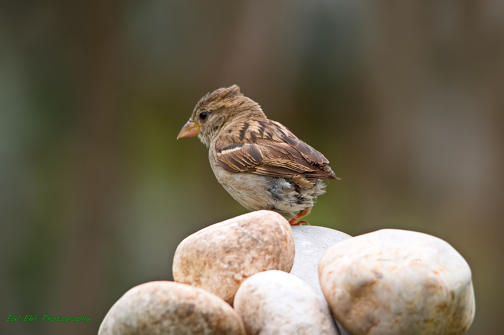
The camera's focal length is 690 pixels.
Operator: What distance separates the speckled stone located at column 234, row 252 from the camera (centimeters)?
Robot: 28.6 centimeters
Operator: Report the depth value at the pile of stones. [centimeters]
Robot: 27.2 centimeters
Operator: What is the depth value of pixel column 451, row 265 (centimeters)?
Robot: 25.9 centimeters
